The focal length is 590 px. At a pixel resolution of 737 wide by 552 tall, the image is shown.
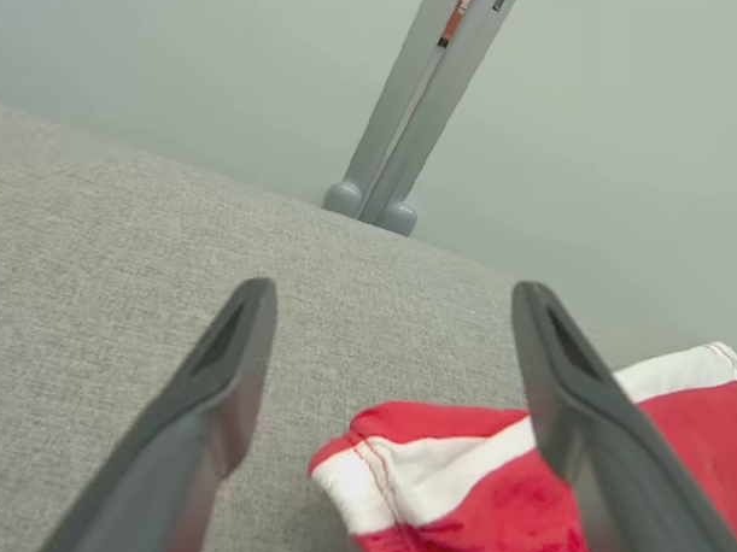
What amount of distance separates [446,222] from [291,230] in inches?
16.48

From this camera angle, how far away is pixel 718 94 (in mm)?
621

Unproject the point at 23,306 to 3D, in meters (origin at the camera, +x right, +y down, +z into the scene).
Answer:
(-0.116, 0.010, 0.197)

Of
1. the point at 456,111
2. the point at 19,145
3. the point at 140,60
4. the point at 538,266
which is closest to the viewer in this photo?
the point at 19,145

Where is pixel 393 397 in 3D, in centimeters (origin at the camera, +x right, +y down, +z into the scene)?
(1.1, 4.8, 23.5)

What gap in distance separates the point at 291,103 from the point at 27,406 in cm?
48.6

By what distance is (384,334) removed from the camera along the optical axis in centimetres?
26.4

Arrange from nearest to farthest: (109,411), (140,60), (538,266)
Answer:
1. (109,411)
2. (140,60)
3. (538,266)

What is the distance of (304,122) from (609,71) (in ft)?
1.053

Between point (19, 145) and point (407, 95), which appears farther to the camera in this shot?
point (407, 95)

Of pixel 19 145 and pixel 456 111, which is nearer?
pixel 19 145

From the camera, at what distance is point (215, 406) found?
0.075m

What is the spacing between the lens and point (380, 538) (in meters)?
0.142

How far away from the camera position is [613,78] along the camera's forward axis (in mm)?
605

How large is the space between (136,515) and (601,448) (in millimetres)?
55

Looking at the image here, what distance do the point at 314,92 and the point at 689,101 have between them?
40.3 centimetres

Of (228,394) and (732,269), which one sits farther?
(732,269)

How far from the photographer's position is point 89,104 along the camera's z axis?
0.592m

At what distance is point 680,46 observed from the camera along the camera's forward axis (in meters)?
0.588

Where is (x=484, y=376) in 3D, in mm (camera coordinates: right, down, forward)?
(53, 46, 268)

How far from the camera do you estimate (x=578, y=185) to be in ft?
2.235

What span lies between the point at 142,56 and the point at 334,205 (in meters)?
0.250

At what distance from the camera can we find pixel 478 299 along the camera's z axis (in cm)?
33.2
